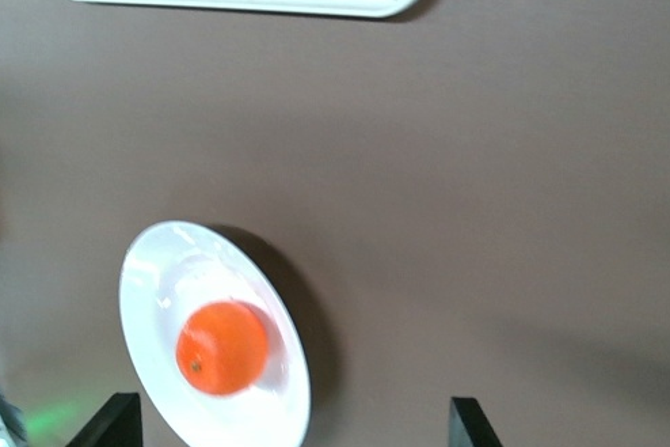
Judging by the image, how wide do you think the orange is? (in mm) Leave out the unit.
70

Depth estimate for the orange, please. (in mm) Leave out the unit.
399

